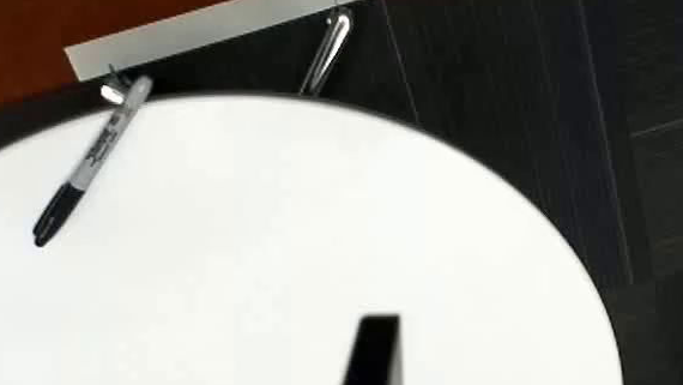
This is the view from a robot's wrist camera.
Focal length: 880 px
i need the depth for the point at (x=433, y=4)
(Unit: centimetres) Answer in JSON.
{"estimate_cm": 133.0}
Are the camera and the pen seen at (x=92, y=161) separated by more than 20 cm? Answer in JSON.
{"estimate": true}
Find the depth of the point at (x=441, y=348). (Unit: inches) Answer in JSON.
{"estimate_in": 26.6}
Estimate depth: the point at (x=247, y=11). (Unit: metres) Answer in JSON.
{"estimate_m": 1.315}
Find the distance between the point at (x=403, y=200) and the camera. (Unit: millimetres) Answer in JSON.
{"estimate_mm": 623}
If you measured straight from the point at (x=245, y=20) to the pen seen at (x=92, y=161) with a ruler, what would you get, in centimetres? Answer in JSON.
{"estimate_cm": 77.2}
